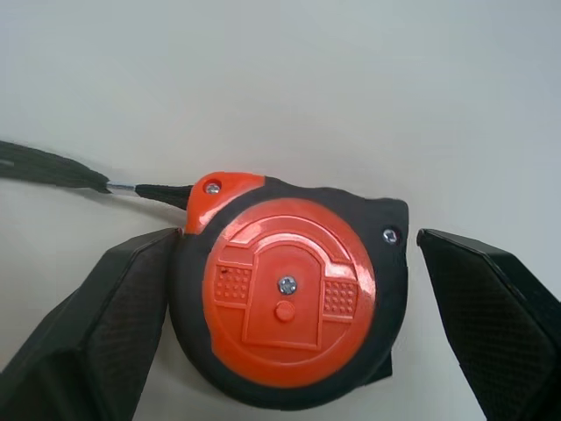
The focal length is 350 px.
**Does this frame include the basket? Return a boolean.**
false

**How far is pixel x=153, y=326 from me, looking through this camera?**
about 7.8 centimetres

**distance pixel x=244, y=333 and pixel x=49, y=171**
about 7.5 centimetres

